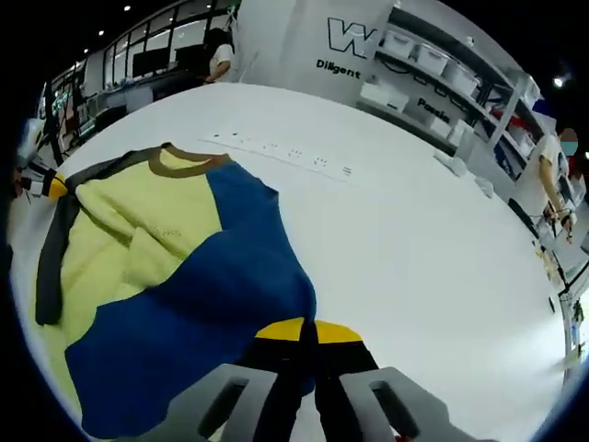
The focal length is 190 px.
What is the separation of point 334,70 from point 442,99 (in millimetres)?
1358

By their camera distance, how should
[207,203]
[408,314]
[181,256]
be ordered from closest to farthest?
[181,256]
[408,314]
[207,203]

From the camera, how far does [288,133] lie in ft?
1.103

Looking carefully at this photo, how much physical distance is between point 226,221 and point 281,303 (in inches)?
3.69

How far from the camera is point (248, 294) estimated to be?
0.376 ft

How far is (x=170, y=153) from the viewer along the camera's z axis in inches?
8.66

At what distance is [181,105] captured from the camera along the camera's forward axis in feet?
1.287

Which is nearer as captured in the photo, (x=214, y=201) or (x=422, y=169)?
(x=214, y=201)

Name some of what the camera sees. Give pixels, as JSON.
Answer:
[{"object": "garment", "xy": [185, 277]}]

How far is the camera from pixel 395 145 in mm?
458

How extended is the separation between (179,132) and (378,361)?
0.444 m

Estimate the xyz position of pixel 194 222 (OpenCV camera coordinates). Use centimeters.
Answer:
(-10.2, -0.8, 15.9)

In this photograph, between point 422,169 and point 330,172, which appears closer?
point 330,172

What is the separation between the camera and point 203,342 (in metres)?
0.096

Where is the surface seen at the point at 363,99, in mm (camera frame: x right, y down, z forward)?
(528, -1183, 1413)

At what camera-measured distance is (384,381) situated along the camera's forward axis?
0.161 ft

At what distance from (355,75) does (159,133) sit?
230.0 cm

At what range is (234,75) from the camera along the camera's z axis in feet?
4.573
